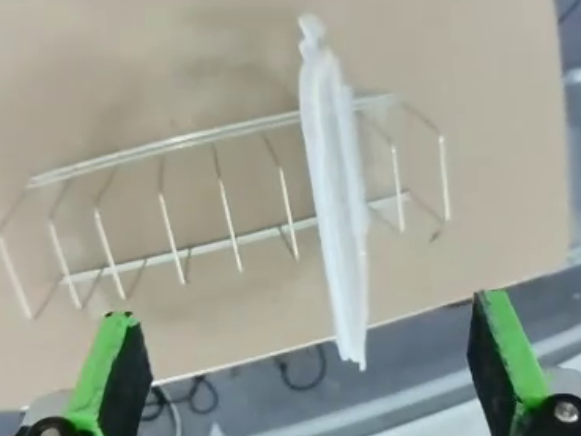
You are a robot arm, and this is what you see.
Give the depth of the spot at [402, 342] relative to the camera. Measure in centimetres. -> 163.8cm
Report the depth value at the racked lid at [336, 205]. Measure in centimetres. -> 29.9cm
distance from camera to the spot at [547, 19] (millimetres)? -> 444mm
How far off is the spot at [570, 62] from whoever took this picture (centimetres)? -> 140.6cm
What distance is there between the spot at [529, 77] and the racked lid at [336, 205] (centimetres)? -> 27.1cm
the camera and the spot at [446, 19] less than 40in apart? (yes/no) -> yes
